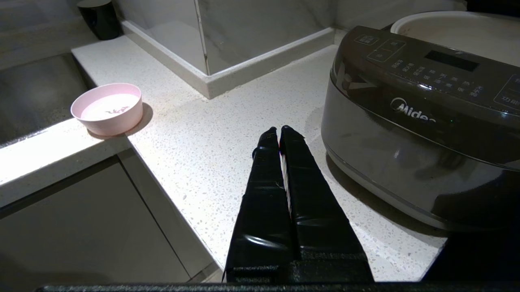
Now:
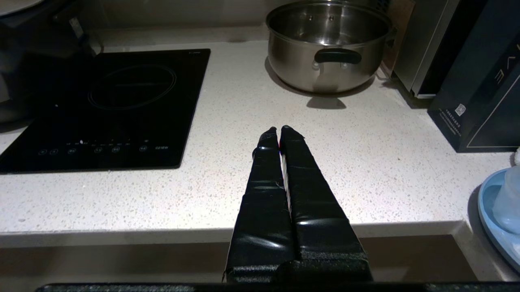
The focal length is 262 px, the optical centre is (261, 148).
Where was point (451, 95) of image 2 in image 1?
out of view
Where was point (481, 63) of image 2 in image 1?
out of view
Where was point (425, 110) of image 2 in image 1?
out of view
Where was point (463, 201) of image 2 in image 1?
out of view
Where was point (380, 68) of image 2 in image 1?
out of view
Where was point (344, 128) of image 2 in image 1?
out of view
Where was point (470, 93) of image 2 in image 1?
out of view
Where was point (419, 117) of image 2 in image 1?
out of view
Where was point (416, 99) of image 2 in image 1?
out of view
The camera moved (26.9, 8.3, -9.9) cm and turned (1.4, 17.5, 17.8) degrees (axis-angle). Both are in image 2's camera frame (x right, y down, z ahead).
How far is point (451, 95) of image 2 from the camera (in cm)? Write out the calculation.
Same point in image 1: out of view, so can't triangulate
Depth by eye ~ 42.8 cm
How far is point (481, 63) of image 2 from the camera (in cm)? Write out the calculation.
Same point in image 1: out of view, so can't triangulate
Depth by eye ~ 37.1 cm
